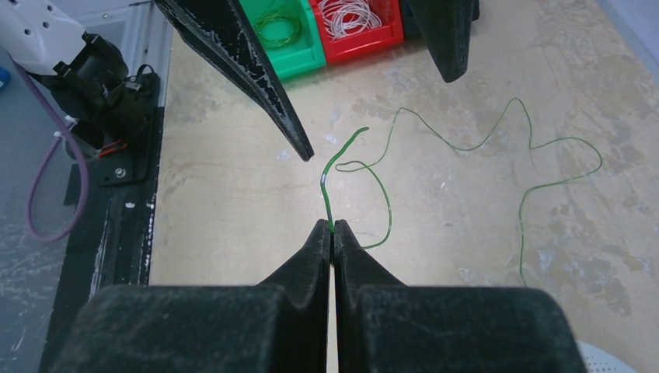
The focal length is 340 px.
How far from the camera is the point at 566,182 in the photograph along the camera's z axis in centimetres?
40.8

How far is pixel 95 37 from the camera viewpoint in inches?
15.15

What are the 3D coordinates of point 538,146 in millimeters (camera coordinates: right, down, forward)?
(261, -59, 430)

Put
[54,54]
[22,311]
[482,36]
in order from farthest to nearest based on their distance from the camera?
[482,36] > [22,311] > [54,54]

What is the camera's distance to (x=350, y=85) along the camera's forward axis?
19.96 inches

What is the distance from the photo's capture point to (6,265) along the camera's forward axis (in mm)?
425

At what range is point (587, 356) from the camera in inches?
10.77

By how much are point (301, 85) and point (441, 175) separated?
0.250 m

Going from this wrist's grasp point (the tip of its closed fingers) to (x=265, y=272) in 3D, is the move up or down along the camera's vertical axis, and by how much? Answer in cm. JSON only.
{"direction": "down", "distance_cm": 8.0}

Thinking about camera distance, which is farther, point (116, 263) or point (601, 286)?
point (116, 263)

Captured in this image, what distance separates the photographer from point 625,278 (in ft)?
1.169

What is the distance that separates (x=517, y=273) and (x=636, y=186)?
0.615 feet

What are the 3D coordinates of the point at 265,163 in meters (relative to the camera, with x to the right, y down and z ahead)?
(-0.096, -0.039, 0.463)

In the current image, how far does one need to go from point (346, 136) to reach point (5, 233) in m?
0.476

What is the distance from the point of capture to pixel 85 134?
0.468 m

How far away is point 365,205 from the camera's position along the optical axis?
42.2 cm

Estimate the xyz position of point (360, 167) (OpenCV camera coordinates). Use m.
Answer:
(0.032, -0.032, 0.446)

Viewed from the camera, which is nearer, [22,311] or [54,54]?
[54,54]

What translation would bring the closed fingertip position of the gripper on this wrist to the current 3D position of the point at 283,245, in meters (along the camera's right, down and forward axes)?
(-0.062, 0.049, 0.261)

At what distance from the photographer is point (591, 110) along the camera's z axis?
1.468ft

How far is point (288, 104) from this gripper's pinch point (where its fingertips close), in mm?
56

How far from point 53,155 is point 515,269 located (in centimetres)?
64.8

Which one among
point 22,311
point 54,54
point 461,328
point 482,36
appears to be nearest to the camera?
point 461,328

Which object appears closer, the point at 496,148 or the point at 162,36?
the point at 496,148

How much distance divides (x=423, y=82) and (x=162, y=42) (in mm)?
457

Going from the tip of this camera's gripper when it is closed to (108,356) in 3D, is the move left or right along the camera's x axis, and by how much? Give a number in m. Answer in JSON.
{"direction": "left", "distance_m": 0.019}

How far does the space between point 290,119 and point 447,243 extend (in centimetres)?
31.5
